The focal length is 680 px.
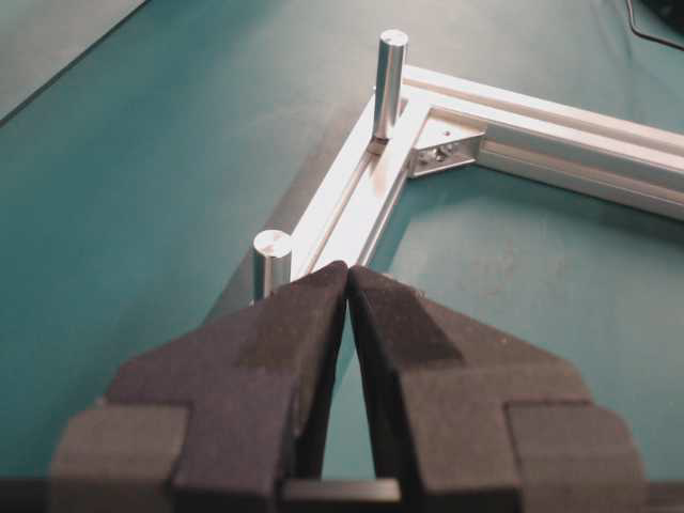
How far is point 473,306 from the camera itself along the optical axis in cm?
29.9

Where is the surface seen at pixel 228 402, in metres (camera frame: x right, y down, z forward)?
(-0.011, 0.017, 0.075)

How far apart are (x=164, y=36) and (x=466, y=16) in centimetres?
21.1

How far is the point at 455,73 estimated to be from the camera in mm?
430

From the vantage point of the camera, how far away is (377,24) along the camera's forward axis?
46.9cm

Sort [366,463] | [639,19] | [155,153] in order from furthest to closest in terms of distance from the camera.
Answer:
[639,19] > [155,153] > [366,463]

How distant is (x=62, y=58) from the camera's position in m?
0.410

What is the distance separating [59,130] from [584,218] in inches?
11.04

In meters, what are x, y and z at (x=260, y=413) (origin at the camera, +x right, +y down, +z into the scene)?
(-0.008, 0.017, 0.073)

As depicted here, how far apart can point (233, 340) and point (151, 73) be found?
353mm

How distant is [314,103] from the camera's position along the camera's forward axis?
39.9 cm

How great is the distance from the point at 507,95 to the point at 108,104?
222 mm

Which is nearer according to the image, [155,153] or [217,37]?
[155,153]

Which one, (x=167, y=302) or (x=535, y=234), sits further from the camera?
(x=535, y=234)

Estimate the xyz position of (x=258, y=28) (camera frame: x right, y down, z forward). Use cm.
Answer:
(-4.8, -15.0, 45.5)

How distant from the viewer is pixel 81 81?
401mm

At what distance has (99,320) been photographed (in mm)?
283

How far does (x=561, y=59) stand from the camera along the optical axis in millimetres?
449

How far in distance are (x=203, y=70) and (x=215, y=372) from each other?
0.364 m

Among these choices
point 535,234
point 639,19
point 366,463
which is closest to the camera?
point 366,463

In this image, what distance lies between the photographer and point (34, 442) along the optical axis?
0.244m

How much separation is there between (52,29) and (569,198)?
317 millimetres
